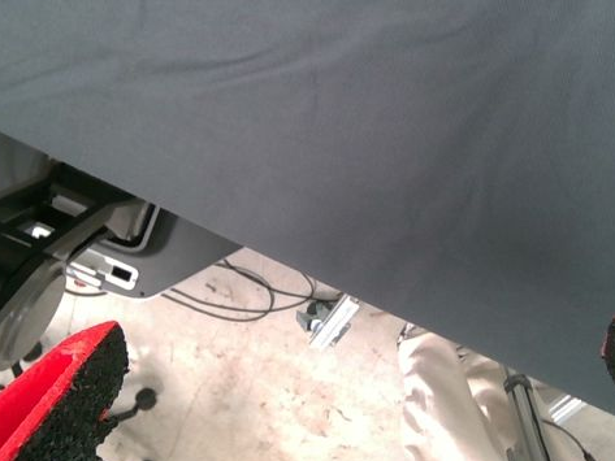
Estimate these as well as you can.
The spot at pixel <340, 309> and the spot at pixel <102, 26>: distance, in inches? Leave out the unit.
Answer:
45.1
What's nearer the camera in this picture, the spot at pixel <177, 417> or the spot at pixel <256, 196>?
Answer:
spot at pixel <256, 196>
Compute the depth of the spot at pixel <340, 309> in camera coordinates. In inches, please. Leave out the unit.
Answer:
51.1
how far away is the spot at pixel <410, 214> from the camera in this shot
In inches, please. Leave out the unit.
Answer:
9.1
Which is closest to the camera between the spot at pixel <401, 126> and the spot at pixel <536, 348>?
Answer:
spot at pixel <401, 126>
